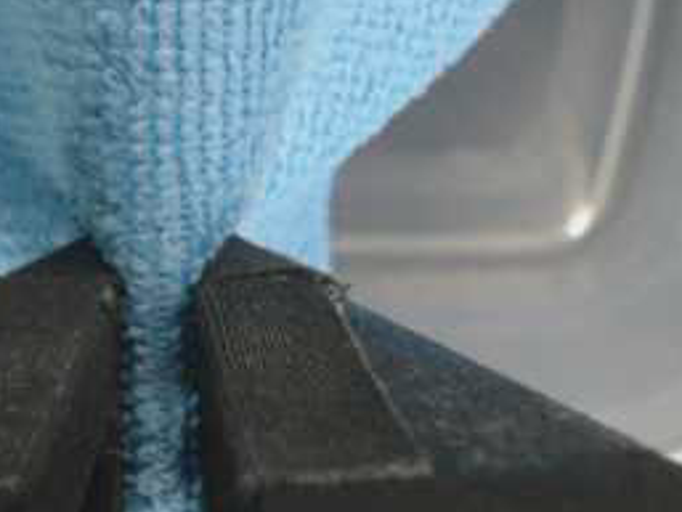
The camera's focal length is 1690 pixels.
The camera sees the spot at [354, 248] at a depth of 28.9 centimeters.
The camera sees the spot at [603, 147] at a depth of 28.5 centimeters.
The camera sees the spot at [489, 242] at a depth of 29.0 centimeters.
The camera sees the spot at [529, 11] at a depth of 28.0 centimeters.
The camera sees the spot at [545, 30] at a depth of 28.1 centimeters.
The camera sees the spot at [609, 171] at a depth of 28.6 centimeters.
